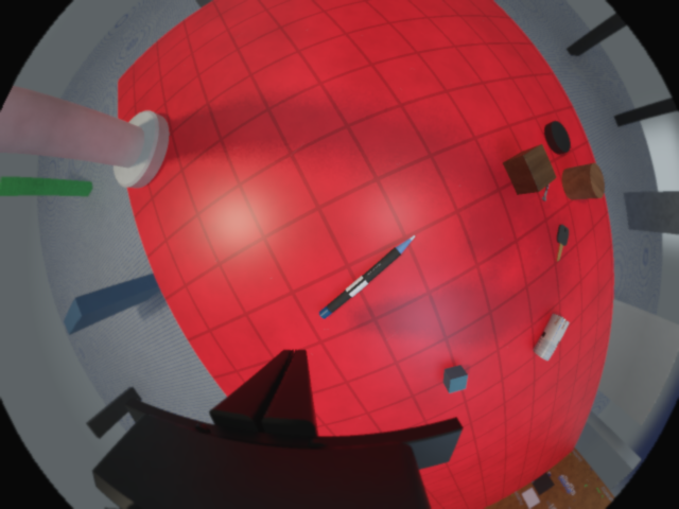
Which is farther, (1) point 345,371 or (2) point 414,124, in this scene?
(1) point 345,371

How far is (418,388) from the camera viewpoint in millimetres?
197

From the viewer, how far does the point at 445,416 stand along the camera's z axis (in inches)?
7.96

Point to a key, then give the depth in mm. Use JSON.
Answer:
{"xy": [561, 239], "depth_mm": 166}

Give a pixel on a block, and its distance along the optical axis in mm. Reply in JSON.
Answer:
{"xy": [455, 379], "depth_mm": 174}

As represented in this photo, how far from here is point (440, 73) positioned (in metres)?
0.155

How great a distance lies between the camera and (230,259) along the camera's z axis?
0.615ft

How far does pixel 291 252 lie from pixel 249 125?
121 millimetres

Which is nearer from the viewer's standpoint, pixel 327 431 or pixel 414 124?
pixel 414 124

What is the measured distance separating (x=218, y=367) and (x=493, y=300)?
0.293 meters

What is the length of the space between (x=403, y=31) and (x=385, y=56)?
0.165 feet

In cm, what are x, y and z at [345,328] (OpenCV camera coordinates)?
(0.5, 6.4, 19.1)

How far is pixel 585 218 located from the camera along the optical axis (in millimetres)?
163

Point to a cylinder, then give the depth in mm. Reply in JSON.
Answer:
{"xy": [580, 181], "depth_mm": 131}

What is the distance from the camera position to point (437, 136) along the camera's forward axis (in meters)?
0.165

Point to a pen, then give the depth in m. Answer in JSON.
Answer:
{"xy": [364, 279], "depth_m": 0.176}

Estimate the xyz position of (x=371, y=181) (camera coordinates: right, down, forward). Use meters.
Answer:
(0.026, -0.058, 0.174)

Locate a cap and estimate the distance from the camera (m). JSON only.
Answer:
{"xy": [557, 137], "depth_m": 0.142}

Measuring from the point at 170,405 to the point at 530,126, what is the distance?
2.602 m

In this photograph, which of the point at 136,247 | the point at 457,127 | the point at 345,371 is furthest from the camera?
the point at 136,247

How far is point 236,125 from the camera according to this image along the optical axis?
17.1cm

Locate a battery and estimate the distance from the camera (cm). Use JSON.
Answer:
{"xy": [551, 336], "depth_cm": 16.4}

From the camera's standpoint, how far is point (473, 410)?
201 millimetres
